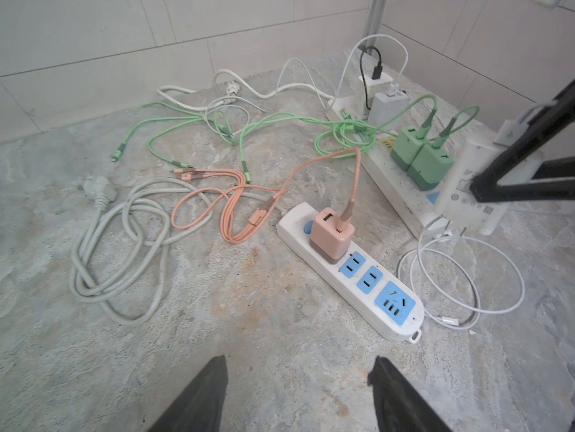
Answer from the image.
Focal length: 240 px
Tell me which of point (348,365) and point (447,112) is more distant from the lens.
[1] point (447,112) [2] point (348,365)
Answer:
[1] point (447,112)
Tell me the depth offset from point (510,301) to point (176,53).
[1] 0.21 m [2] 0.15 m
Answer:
[1] 0.21 m
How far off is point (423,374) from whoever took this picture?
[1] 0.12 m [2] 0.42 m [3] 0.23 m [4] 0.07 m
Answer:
[3] 0.23 m
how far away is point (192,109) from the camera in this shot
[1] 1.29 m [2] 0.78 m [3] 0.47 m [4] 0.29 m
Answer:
[3] 0.47 m
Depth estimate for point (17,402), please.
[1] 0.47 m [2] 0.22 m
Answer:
[2] 0.22 m
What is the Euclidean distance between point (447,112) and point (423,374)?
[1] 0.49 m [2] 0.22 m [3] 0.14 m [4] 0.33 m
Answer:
[1] 0.49 m
